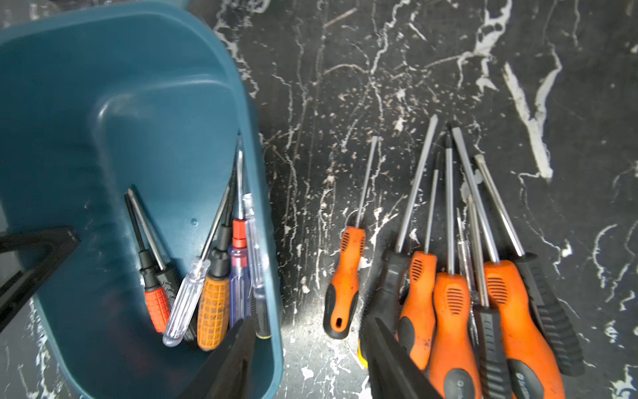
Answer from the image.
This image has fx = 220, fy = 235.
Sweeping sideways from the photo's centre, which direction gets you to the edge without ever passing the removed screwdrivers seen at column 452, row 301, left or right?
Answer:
left
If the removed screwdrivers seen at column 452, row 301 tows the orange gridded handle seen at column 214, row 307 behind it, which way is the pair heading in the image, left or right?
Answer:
right
